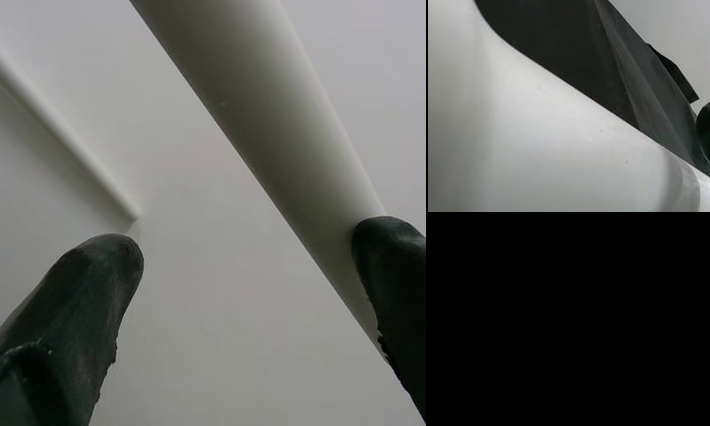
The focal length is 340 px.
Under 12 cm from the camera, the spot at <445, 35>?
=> yep
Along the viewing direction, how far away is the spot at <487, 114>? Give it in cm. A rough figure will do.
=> 7 cm
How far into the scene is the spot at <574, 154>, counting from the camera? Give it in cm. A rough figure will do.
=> 7 cm
